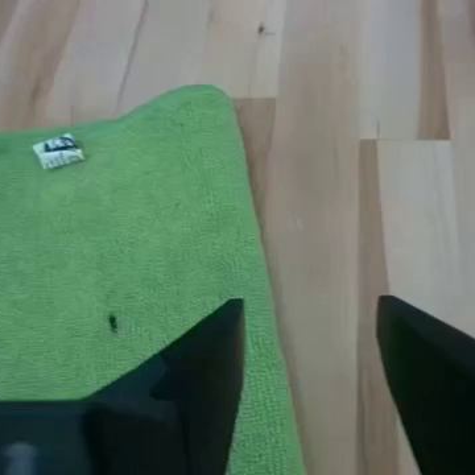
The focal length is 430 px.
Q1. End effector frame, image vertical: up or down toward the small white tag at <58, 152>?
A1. up

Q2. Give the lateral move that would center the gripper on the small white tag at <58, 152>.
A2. left by 4.6 inches

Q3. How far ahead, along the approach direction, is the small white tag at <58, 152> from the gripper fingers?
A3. 4.7 inches

